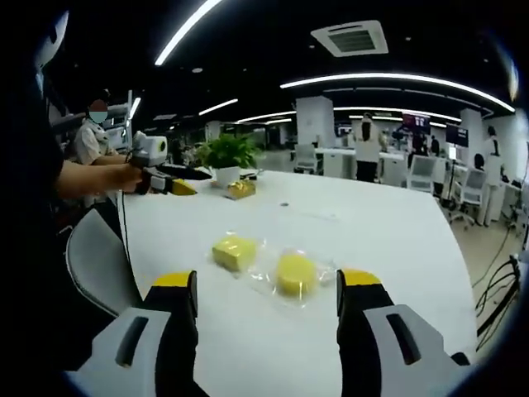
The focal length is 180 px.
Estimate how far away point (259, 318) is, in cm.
24.1
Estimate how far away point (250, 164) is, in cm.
100.8
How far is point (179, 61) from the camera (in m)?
2.268
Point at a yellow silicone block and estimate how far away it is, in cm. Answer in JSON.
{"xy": [234, 252], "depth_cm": 36.3}
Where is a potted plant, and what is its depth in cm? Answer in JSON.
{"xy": [228, 153], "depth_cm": 91.7}
